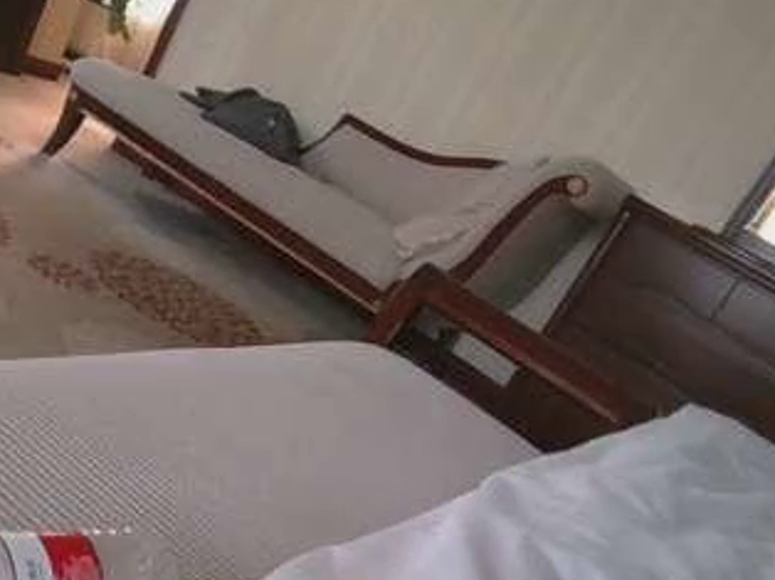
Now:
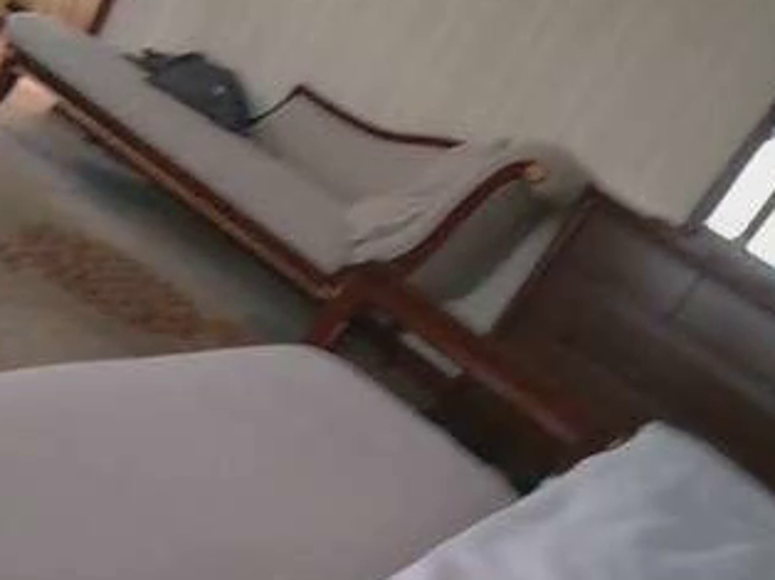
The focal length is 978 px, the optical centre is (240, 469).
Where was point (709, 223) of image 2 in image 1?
[750, 230]
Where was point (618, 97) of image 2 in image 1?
[654, 113]
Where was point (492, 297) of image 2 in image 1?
[541, 303]
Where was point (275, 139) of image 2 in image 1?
[325, 166]
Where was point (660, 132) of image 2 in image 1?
[696, 144]
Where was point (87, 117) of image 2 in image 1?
[146, 152]
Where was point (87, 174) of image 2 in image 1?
[149, 205]
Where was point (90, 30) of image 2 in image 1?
[145, 73]
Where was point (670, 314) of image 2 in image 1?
[712, 316]
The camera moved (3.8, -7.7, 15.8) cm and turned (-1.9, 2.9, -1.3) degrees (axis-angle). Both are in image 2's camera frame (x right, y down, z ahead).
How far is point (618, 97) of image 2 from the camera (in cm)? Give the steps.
Match in image 1: (654, 113)
Lens distortion: small
With the camera's turn undone = (654, 113) rotated by (1.9, -2.9, 1.3) degrees = (610, 92)
Shift in x = 610 - 618 = -8 px, too small to triangulate
Depth ≈ 311.3 cm
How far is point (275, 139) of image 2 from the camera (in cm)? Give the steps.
Match in image 1: (325, 166)
Lens distortion: small
With the camera's turn undone = (325, 166) rotated by (1.9, -2.9, 1.3) degrees = (283, 133)
Shift in x = 283 - 275 = 8 px, too small to triangulate
Depth ≈ 354.9 cm
